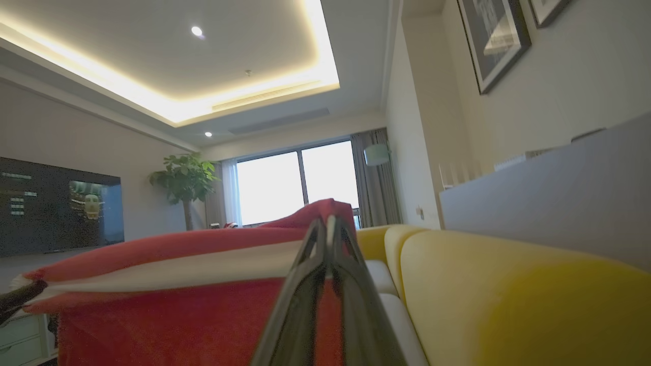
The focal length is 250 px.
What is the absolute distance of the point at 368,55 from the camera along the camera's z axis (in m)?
2.284

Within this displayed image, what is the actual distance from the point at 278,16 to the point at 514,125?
5.296 feet

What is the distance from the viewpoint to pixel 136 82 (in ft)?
7.163

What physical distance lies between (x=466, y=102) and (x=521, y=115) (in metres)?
0.545

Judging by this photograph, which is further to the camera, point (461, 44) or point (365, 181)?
point (365, 181)

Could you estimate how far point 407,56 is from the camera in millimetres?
1736

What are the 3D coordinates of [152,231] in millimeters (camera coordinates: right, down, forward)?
(-1856, 530, 2663)

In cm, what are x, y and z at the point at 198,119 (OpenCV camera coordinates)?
(-138.3, -67.1, 272.0)

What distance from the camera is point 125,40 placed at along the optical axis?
1.739 m

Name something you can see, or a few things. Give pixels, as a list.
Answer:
- garment [178, 315]

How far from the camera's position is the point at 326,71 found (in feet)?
7.979

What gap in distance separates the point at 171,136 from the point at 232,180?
938 millimetres

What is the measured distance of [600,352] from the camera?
0.276m

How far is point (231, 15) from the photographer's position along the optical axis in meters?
1.685

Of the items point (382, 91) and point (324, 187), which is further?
point (324, 187)

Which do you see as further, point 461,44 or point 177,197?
point 177,197

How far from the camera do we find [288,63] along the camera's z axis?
2.235 m

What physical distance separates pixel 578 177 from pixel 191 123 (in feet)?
10.151
